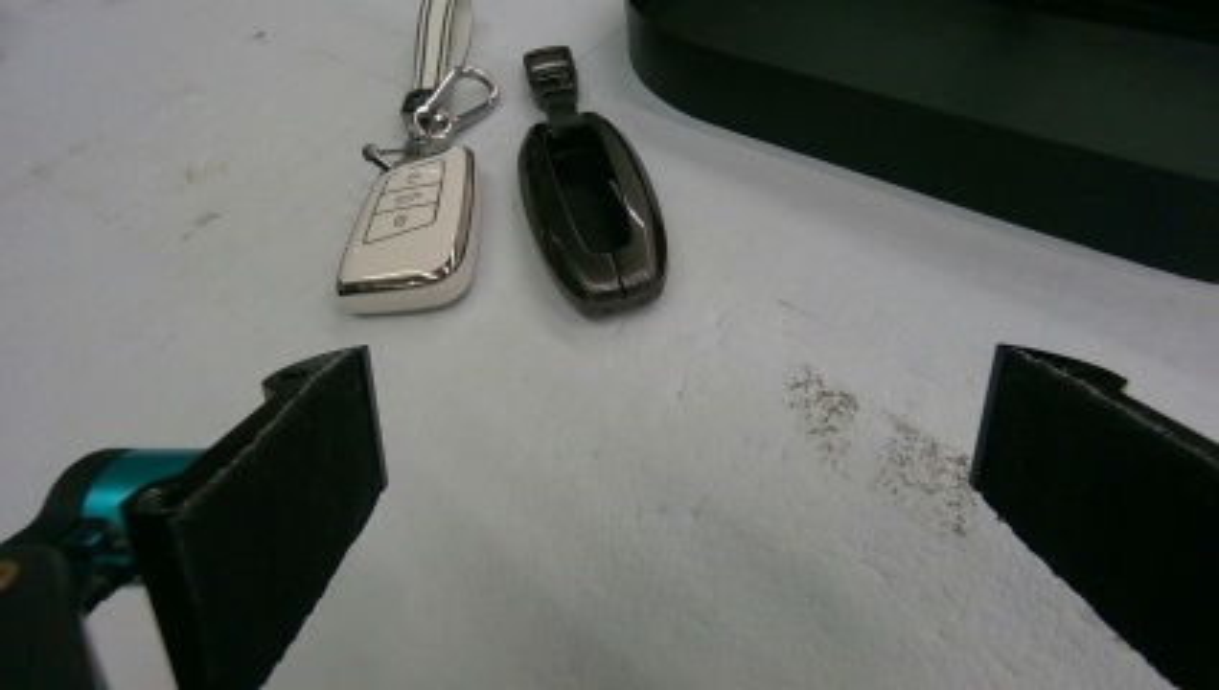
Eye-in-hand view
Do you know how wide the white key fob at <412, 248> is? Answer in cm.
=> 3.8 cm
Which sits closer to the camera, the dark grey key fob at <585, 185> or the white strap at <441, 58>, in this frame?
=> The dark grey key fob
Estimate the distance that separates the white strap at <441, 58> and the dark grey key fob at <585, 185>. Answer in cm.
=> 11.3 cm
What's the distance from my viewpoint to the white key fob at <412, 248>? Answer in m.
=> 0.188 m
